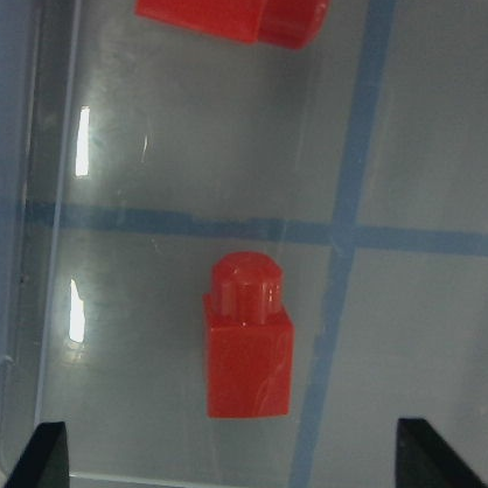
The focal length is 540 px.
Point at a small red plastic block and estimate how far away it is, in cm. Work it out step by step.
Position in the image: (248, 354)
Edge pixels: (246, 251), (252, 417)
Size in the image = √((252 - 246)² + (417 - 251)²) = 166 px
Physical size ≈ 6.1 cm
Depth = focal length · physical size / size in the image = 540 · 6.1 / 166 = 19.8 cm
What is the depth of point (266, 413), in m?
0.201
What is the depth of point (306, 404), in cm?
24.8
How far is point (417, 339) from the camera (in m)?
0.240
